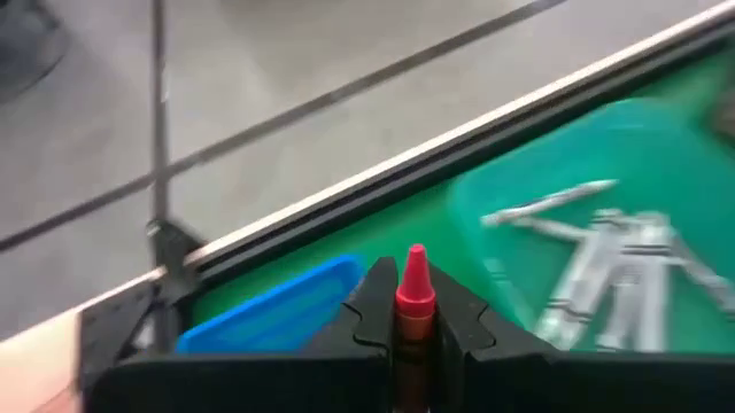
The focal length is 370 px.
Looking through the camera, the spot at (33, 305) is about 55.2 in away.
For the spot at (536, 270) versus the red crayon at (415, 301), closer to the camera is the red crayon at (415, 301).
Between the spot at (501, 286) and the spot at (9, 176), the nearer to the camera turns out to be the spot at (501, 286).
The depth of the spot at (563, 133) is 8.4 in.
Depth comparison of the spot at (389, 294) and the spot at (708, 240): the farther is the spot at (708, 240).
